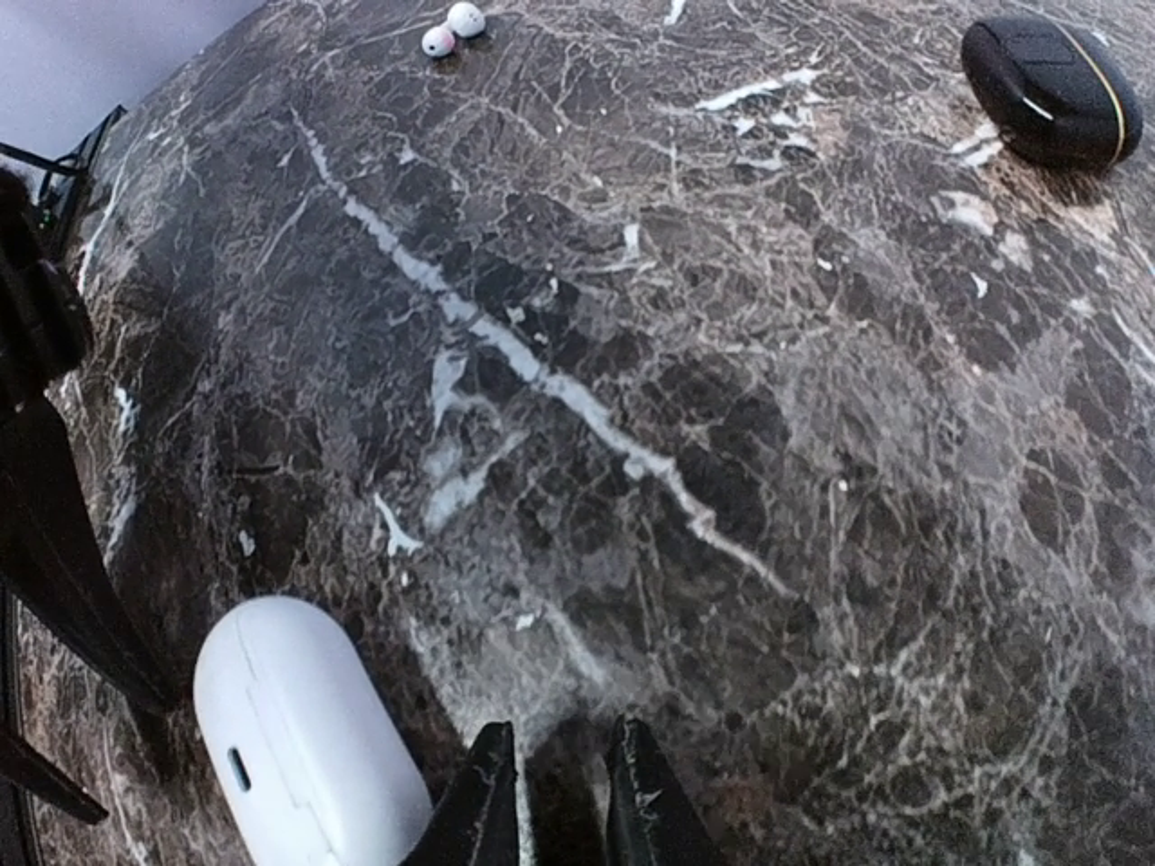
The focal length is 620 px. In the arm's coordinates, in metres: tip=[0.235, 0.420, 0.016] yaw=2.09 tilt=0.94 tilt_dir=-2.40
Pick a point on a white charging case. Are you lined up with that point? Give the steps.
White charging case: pixel (322, 783)
Where the gripper would land, going straight down: (574, 746)
Offset right in the image ≈ -0.037 m
Offset up in the image ≈ -0.009 m
Image right, in the arm's axes = (cos(yaw), sin(yaw)) = (cos(2.09), sin(2.09)) = (-0.496, 0.868)
Image up, in the arm's axes = (-sin(yaw), cos(yaw)) = (-0.868, -0.496)
Move = offset right · image right + offset up · image up = -0.037 · (-0.496, 0.868) + (-0.009) · (-0.868, -0.496) = (0.026, -0.028) m
Target = tip + move = (0.235, 0.420) + (0.026, -0.028) = (0.261, 0.392) m
Distance to move = √(0.026² + (-0.028)²) = 0.038 m
Lined up (within 0.02 m)? 0.038 ≥ 0.02, so no
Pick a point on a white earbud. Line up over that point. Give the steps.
White earbud: pixel (466, 22)
Where the gripper would land, going straight down: (574, 746)
Offset right in the image ≈ -0.036 m
Offset up in the image ≈ 0.243 m
Image right, in the arm's axes = (cos(yaw), sin(yaw)) = (cos(2.09), sin(2.09)) = (-0.496, 0.868)
Image up, in the arm's axes = (-sin(yaw), cos(yaw)) = (-0.868, -0.496)
Move = offset right · image right + offset up · image up = -0.036 · (-0.496, 0.868) + 0.243 · (-0.868, -0.496) = (-0.193, -0.152) m
Target = tip + move = (0.235, 0.420) + (-0.193, -0.152) = (0.042, 0.268) m
Distance to move = √((-0.193)² + (-0.152)²) = 0.246 m
Lined up before moving (within 0.02 m)? 0.246 ≥ 0.02, so no
